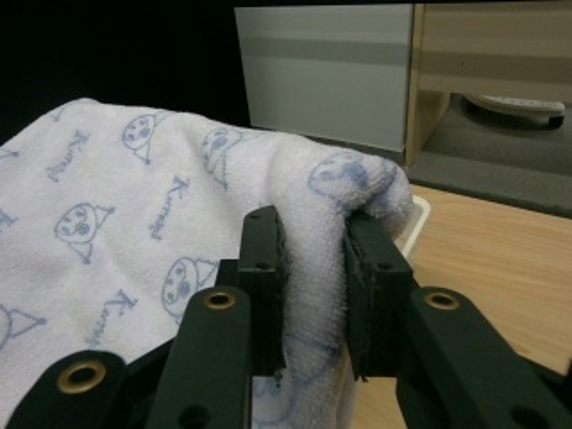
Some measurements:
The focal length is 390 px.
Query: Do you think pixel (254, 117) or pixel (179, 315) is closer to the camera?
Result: Should be pixel (179, 315).
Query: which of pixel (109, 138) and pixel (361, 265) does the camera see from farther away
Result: Looks like pixel (109, 138).
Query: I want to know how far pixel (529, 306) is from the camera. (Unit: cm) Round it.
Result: About 35 cm from the camera.
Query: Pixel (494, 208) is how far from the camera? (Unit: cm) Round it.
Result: Roughly 45 cm from the viewpoint.
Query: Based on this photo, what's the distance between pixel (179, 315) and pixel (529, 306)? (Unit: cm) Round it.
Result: ~34 cm
